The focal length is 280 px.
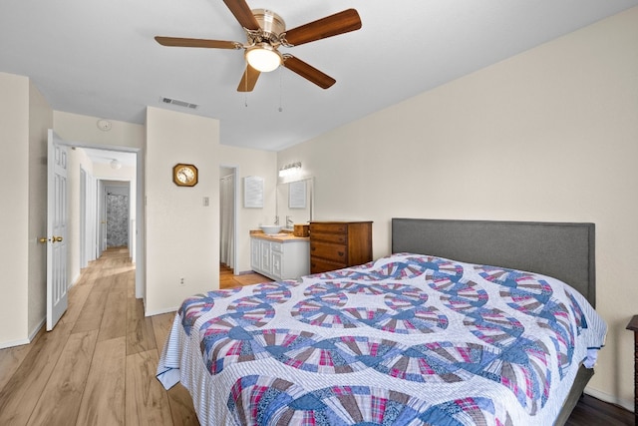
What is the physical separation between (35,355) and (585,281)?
426 cm

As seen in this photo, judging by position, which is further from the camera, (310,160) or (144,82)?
(310,160)

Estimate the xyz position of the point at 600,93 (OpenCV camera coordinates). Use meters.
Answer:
(1.87, -0.79, 1.84)

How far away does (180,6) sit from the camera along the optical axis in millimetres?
1683

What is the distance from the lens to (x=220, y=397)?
1.01m

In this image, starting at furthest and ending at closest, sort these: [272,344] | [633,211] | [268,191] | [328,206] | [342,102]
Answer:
[268,191] → [328,206] → [342,102] → [633,211] → [272,344]

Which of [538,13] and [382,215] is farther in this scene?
[382,215]

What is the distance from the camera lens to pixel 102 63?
2314mm

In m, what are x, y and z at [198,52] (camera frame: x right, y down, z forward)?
(-0.93, -1.25, 2.17)

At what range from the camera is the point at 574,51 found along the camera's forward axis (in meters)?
1.95

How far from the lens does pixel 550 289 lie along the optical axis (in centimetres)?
172

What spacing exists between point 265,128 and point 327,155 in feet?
3.26

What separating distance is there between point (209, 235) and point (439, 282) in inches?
113

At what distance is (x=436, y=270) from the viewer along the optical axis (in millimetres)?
2271

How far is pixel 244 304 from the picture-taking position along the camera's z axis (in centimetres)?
164

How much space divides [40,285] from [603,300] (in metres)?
4.91

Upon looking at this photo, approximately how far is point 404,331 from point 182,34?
7.69 feet

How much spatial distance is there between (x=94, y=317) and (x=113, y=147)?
6.92ft

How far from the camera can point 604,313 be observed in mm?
1829

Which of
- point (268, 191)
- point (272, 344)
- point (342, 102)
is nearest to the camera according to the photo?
point (272, 344)

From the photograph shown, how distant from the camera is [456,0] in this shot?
1632 millimetres

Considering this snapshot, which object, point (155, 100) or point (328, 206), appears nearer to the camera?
point (155, 100)

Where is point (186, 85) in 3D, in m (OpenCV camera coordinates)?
(-1.29, -1.25, 2.72)
